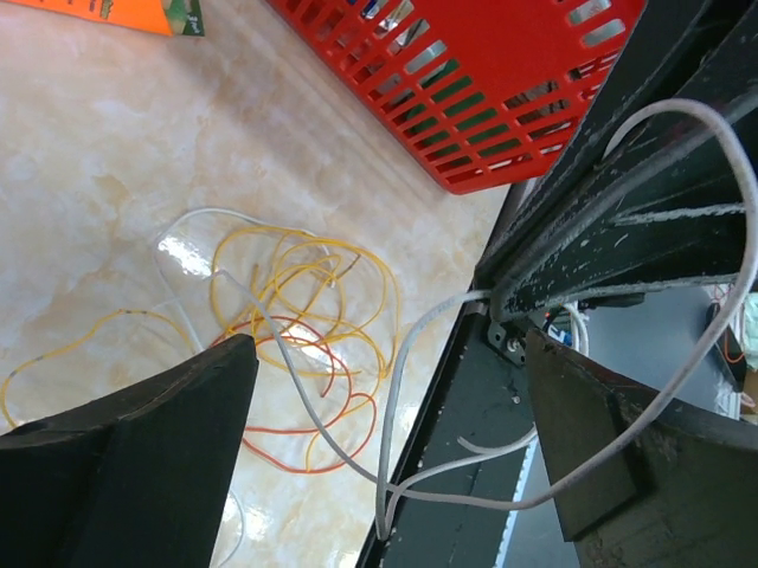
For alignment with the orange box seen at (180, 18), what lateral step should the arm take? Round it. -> left by 14 centimetres
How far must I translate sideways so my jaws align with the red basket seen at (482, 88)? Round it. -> right by 7 centimetres
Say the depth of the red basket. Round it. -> about 32 centimetres
